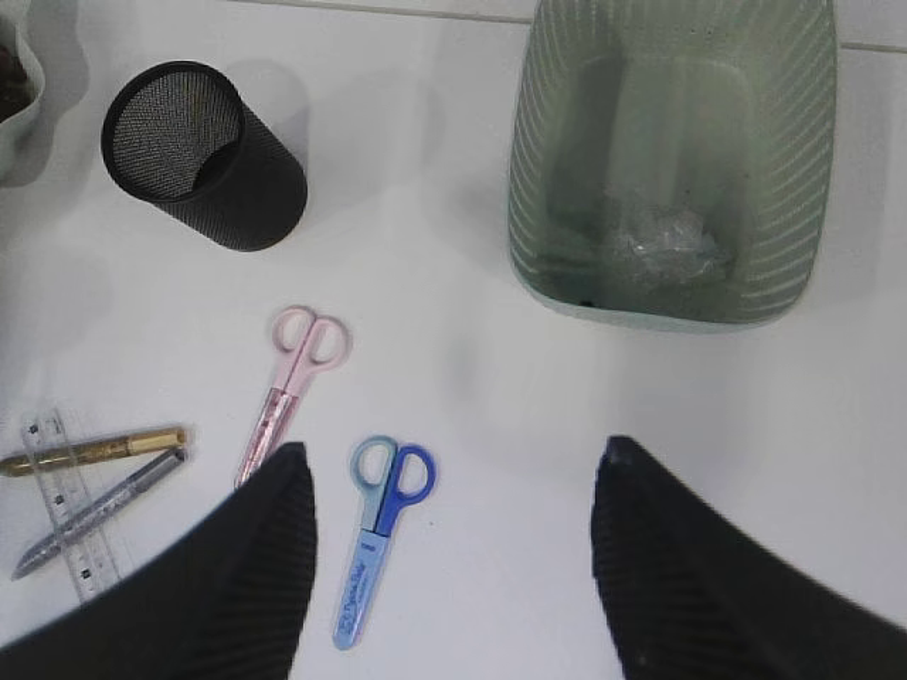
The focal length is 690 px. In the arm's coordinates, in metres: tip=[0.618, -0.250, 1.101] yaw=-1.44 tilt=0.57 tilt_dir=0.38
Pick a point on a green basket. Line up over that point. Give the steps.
Green basket: at (672, 116)
Going straight down, the gripper lands at: (518, 417)
Gap right in the picture ≈ 0.101 m
Gap up in the picture ≈ 0.190 m
Picture right, in the arm's axes = (cos(yaw), sin(yaw)) = (cos(-1.44), sin(-1.44)) = (0.130, -0.991)
Picture up, in the arm's axes = (-sin(yaw), cos(yaw)) = (0.991, 0.130)
Move = gap right * picture right + gap up * picture up = 0.101 * (0.130, -0.991) + 0.190 * (0.991, 0.130) = (0.201, -0.075) m
Target = tip + move = (0.618, -0.250) + (0.201, -0.075) = (0.819, -0.325) m
Distance to move = sqrt(0.201^2 + (-0.075)^2) = 0.215 m
Lined up already (within 0.02 m)? 0.215 >= 0.02, so no
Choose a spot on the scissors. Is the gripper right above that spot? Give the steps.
Scissors: at (386, 499)
Going straight down, the gripper lands at: (518, 417)
Gap right in the picture ≈ -0.081 m
Gap up in the picture ≈ -0.049 m
Picture right, in the arm's axes = (cos(yaw), sin(yaw)) = (cos(-1.44), sin(-1.44)) = (0.130, -0.991)
Picture up, in the arm's axes = (-sin(yaw), cos(yaw)) = (0.991, 0.130)
Move = gap right * picture right + gap up * picture up = -0.081 * (0.130, -0.991) + (-0.049) * (0.991, 0.130) = (-0.059, 0.074) m
Target = tip + move = (0.618, -0.250) + (-0.059, 0.074) = (0.559, -0.176) m
Distance to move = sqrt((-0.059)^2 + 0.074^2) = 0.095 m
Lined up (within 0.02 m)? 0.095 >= 0.02, so no
